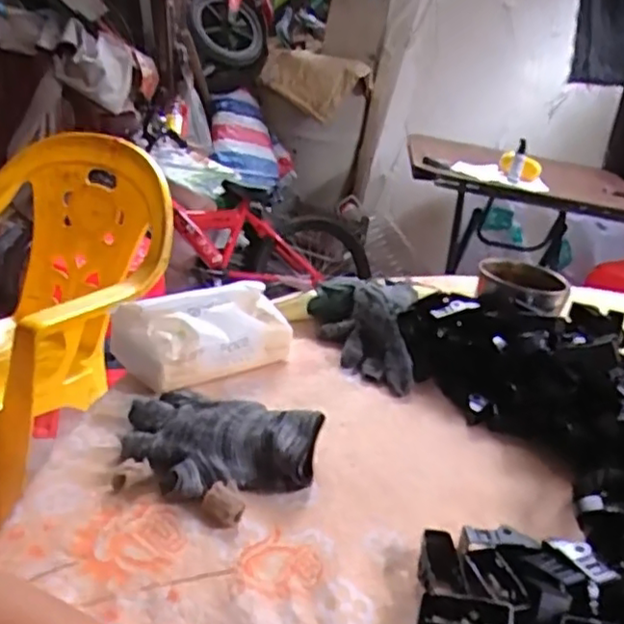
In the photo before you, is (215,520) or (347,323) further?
(347,323)

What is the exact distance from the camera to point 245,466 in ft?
1.483

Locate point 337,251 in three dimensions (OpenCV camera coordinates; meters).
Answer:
(0.100, -0.235, 2.557)

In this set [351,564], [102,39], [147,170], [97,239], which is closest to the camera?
[351,564]

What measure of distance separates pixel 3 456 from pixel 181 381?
2.405 feet

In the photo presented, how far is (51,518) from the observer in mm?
405

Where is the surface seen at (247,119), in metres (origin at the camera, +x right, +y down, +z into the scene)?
(-0.278, -0.822, 2.807)

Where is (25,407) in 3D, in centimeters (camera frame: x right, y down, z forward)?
(-46.7, 15.6, 106.9)

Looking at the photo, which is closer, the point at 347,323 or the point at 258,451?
the point at 258,451

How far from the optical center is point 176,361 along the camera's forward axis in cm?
53.5

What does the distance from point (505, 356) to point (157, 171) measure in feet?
2.864

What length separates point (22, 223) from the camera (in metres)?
2.000

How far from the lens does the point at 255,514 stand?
1.417ft

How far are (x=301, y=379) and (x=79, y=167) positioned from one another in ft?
3.045

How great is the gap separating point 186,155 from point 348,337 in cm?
172.1

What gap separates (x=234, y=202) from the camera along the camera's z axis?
7.588 ft

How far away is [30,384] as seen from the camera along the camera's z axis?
104.9 cm

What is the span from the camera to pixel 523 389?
0.583 metres

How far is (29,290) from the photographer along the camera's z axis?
4.860 feet

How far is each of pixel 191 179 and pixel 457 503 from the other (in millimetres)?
1857

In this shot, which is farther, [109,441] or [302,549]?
[109,441]

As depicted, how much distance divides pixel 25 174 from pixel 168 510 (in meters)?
1.158

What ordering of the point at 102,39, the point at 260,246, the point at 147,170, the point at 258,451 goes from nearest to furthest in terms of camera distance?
1. the point at 258,451
2. the point at 147,170
3. the point at 102,39
4. the point at 260,246
